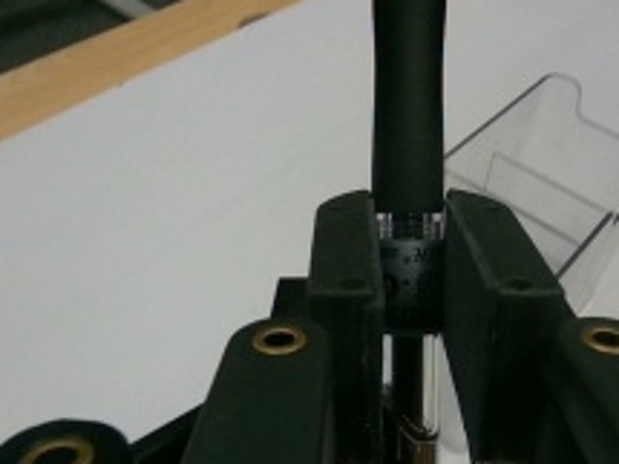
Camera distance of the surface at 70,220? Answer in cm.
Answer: That's 36.0 cm.
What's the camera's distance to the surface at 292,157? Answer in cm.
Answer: Looks like 39.7 cm.
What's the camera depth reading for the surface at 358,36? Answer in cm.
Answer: The surface at 358,36 sits about 50.0 cm away.
